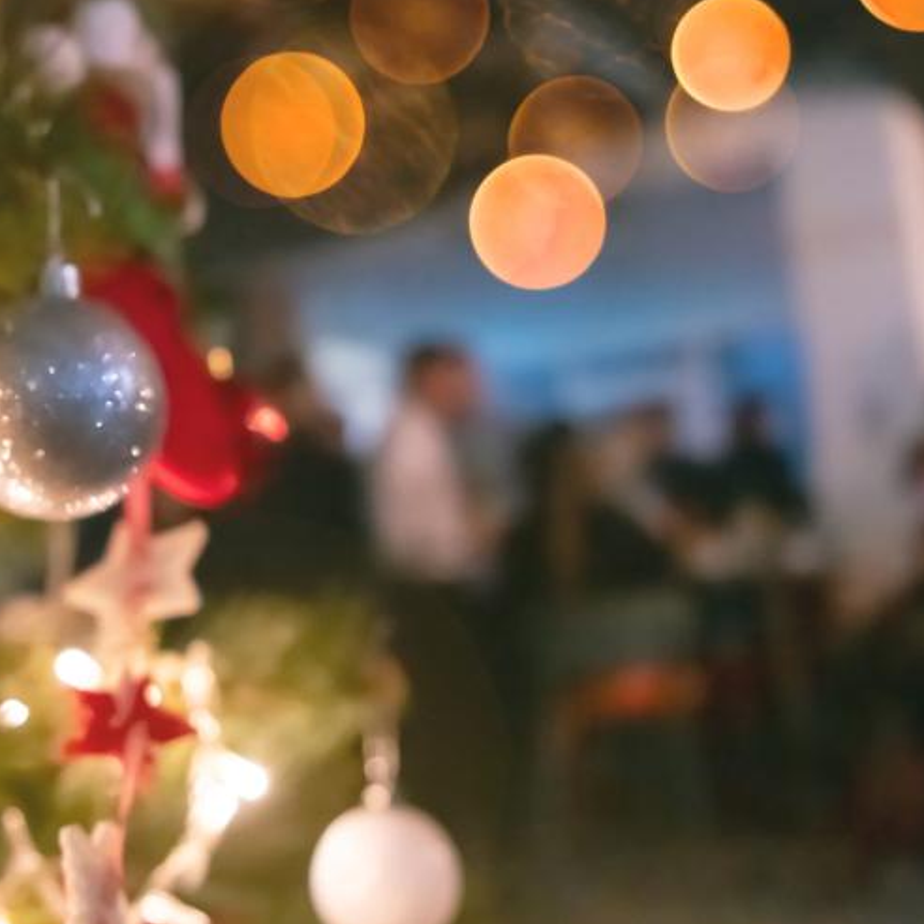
Operator: camera to the white ball ornament @ (385, 883) distance pls
Robot: approx. 0.660 meters
Operator: From where this photo was taken, how far away is the red ornament @ (192, 389)?
Robot: approx. 0.637 meters
